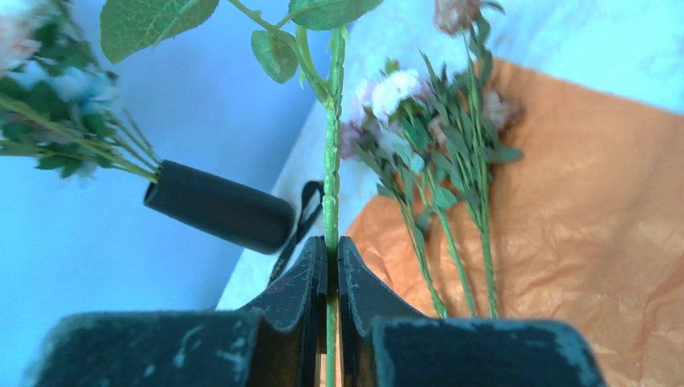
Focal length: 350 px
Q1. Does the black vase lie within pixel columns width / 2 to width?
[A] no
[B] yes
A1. A

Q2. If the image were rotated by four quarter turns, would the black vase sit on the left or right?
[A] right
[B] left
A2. B

